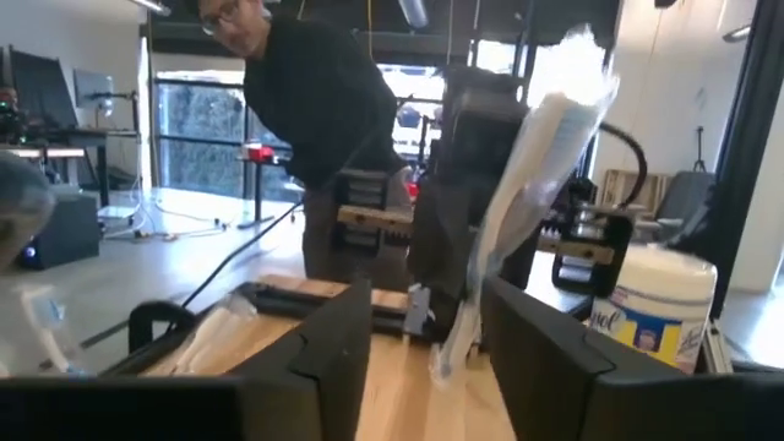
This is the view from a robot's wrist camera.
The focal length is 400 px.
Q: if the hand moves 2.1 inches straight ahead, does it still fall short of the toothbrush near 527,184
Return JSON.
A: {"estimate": false}
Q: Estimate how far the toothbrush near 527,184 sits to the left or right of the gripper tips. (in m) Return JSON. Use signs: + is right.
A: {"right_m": 0.032}
